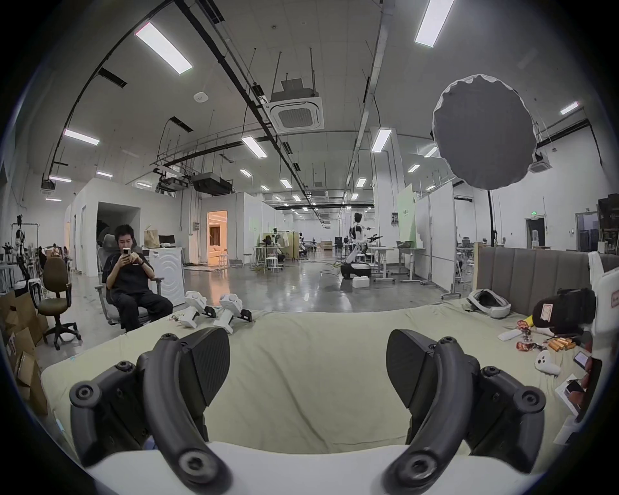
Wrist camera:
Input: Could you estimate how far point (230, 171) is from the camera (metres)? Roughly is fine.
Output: ~6.78m
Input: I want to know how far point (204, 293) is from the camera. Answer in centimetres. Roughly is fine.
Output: ~315cm
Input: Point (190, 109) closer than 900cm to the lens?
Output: yes
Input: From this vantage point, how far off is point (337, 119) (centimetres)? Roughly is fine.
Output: ~502cm
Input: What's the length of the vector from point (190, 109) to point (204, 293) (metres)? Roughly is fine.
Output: ~5.32m
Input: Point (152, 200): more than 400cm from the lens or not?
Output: yes
